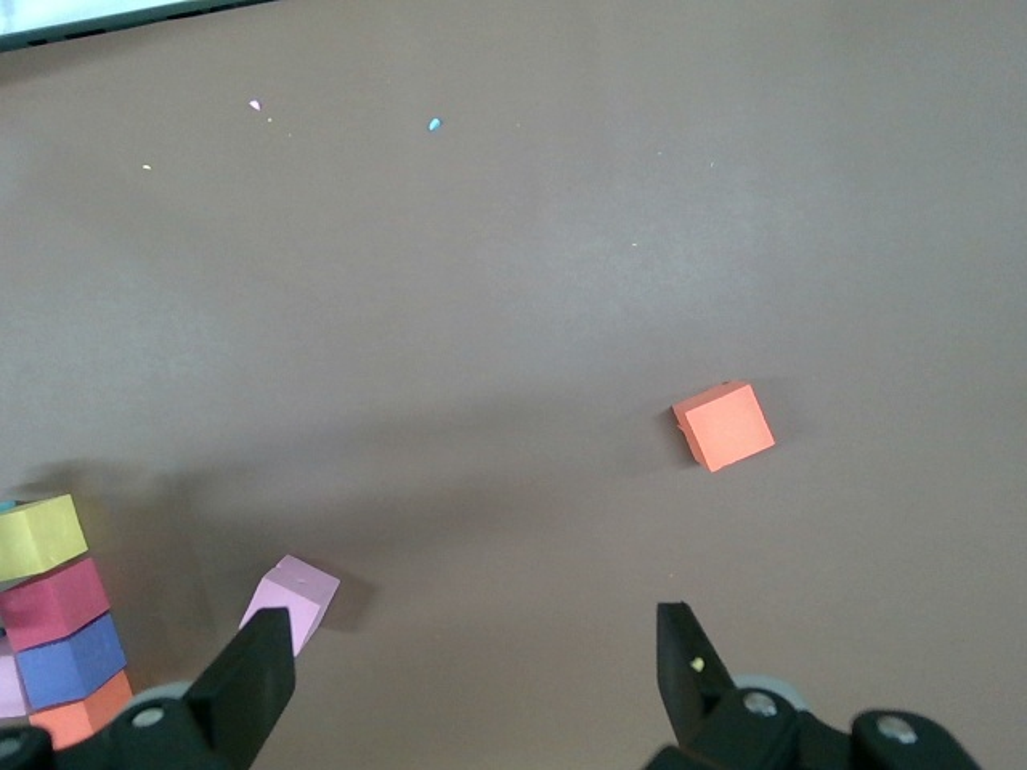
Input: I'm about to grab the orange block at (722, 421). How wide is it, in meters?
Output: 0.068 m
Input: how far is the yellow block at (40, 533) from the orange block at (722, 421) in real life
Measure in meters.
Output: 0.655 m
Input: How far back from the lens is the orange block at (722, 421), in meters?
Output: 0.542 m
